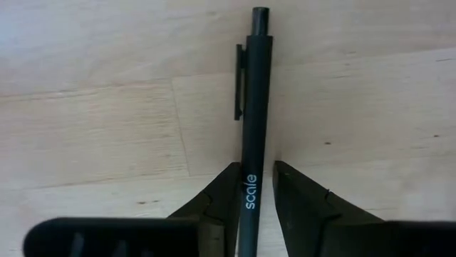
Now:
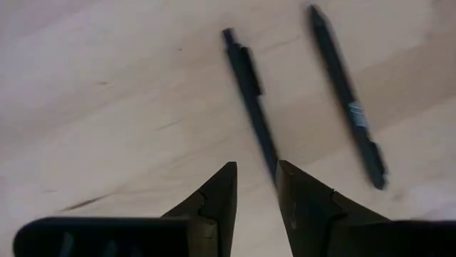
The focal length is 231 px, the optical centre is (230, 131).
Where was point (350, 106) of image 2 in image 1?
out of view
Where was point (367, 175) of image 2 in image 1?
out of view
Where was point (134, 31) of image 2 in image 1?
[394, 102]
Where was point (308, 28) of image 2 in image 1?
out of view
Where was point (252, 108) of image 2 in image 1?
moved
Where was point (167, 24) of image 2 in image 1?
[436, 106]
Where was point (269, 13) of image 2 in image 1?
out of view
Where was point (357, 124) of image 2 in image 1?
out of view
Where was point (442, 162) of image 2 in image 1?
out of view
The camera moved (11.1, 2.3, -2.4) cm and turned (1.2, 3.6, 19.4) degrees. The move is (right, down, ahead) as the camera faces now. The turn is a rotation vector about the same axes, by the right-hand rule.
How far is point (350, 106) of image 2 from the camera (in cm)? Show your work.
Same point in image 1: out of view, so can't triangulate
Estimated depth ≈ 14.8 cm
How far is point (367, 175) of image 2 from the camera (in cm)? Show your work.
Same point in image 1: out of view, so can't triangulate
Estimated depth ≈ 17.7 cm
